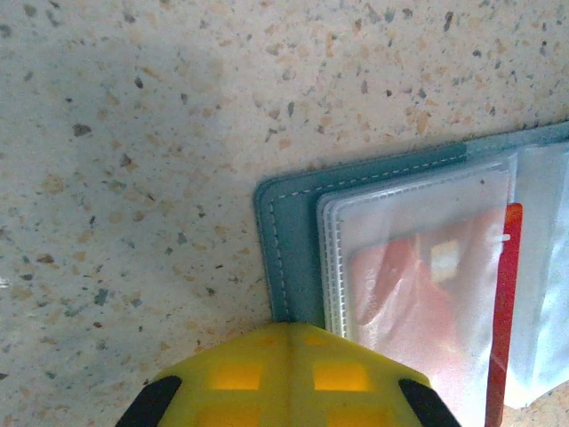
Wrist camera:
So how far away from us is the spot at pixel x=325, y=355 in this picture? About 0.071 m.
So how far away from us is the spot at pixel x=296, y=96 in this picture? About 0.076 m.
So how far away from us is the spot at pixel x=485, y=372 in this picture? About 0.109 m.
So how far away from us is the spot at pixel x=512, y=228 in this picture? About 0.097 m.
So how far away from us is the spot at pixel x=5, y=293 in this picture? About 0.068 m.
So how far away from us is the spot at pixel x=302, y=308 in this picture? About 0.088 m.
